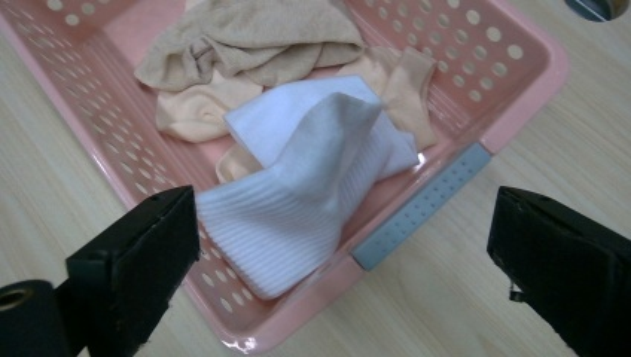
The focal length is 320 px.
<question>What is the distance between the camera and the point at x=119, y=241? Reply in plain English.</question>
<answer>Measured from the camera, the point at x=119, y=241 is 62 mm away.</answer>
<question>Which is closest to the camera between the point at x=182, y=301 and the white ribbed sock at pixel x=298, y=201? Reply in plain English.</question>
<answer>Between the point at x=182, y=301 and the white ribbed sock at pixel x=298, y=201, the one that comes first in depth is the white ribbed sock at pixel x=298, y=201.</answer>
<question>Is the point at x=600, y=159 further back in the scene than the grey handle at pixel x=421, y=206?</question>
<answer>Yes.</answer>
